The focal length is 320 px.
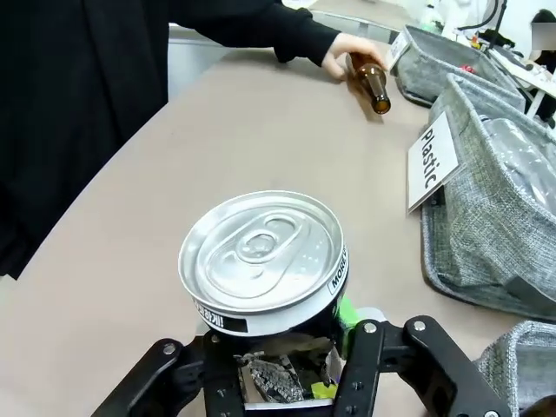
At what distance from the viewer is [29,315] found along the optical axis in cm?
18.5

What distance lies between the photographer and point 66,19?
0.772ft

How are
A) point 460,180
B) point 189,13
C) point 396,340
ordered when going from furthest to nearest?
point 189,13 → point 460,180 → point 396,340

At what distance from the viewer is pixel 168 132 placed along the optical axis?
35.3 centimetres

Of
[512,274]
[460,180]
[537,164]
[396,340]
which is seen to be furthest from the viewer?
[537,164]

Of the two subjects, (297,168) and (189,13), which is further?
(189,13)

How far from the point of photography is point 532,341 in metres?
0.145

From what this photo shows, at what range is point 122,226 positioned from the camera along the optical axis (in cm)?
25.6

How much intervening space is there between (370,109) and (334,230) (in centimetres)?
38.4

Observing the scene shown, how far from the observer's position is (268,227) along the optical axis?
115 mm

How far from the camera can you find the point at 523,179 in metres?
0.286

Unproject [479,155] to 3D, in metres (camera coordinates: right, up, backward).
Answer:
(0.165, 0.048, -0.219)

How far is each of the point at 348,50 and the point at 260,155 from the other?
0.271 metres

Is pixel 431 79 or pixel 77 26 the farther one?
pixel 431 79

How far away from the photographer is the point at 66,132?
0.984 feet

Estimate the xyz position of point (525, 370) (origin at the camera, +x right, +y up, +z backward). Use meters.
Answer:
(0.201, -0.128, -0.175)

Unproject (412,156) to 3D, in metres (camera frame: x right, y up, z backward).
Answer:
(0.160, 0.068, -0.351)

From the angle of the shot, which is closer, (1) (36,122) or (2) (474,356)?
(2) (474,356)

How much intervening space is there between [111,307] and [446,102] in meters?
0.397

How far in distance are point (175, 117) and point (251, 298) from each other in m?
0.341

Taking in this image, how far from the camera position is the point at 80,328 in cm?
18.9

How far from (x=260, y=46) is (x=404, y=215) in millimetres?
380

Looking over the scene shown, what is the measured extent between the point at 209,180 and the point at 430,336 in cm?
25.5
